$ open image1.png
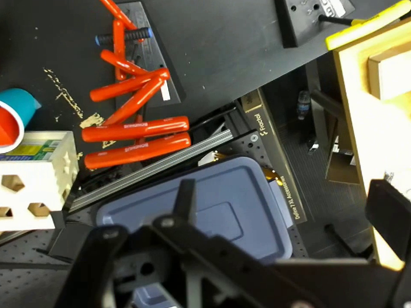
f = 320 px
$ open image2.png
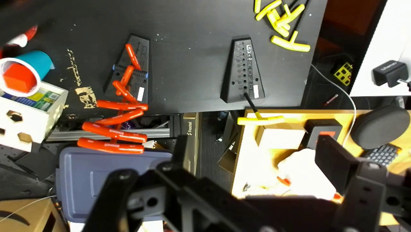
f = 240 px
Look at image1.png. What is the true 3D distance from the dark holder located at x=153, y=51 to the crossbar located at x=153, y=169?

Roughly 0.240 m.

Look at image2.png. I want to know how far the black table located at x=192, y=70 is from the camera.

Roughly 0.744 m.

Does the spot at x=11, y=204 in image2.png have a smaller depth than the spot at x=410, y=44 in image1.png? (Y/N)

N.

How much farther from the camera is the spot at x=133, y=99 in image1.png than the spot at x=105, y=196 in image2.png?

0.298 m.

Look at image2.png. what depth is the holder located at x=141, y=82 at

Roughly 0.707 m.

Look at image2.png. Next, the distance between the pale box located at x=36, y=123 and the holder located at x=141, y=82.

Roughly 0.290 m.

